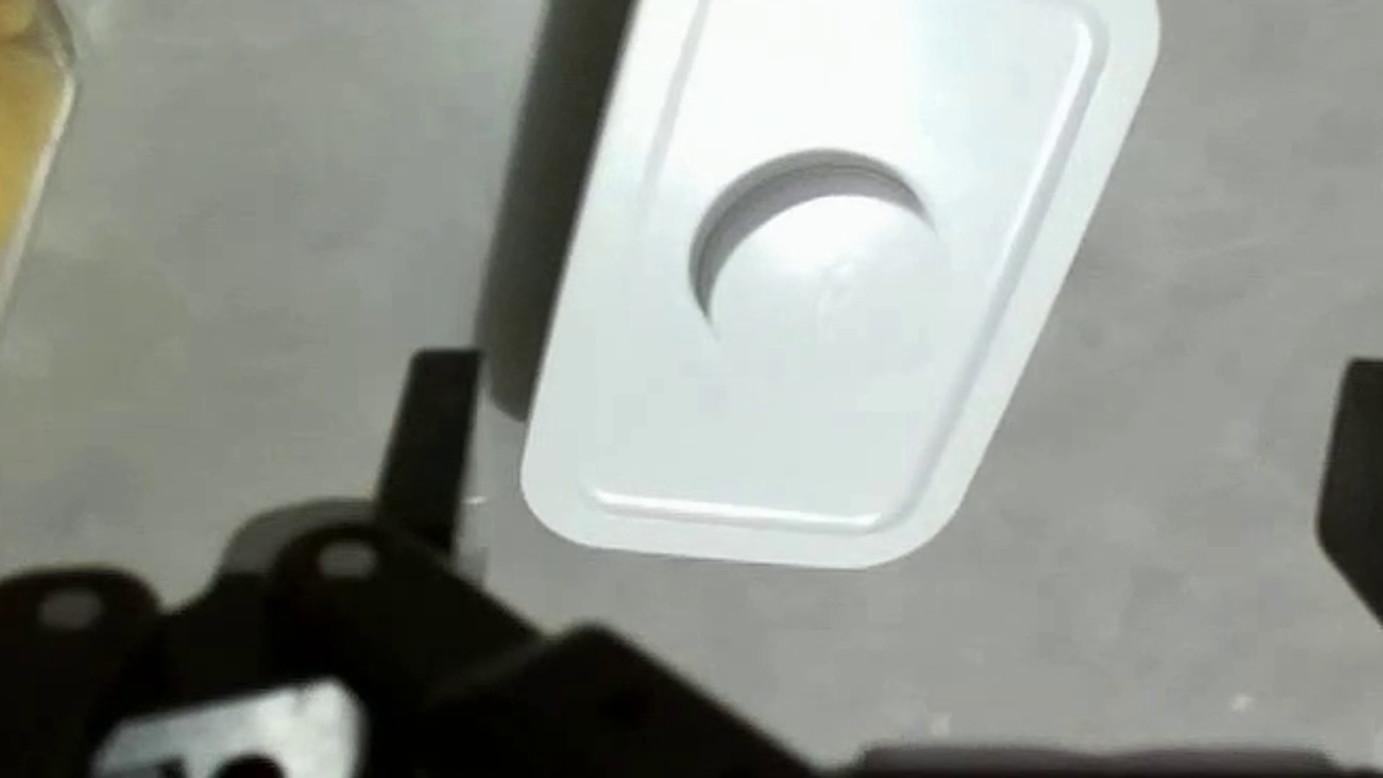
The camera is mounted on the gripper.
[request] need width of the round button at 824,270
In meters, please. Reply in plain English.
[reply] For the round button at 824,270, the width is 0.052 meters.
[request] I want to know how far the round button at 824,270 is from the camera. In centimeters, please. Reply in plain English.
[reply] Along the camera's viewing axis, the round button at 824,270 is 31.6 centimeters out.
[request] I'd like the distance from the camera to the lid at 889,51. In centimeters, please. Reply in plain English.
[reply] The lid at 889,51 appears at a camera distance of 30.1 centimeters.
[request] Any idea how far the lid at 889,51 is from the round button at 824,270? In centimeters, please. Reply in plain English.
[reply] From the lid at 889,51 to the round button at 824,270 it is 4.7 centimeters.
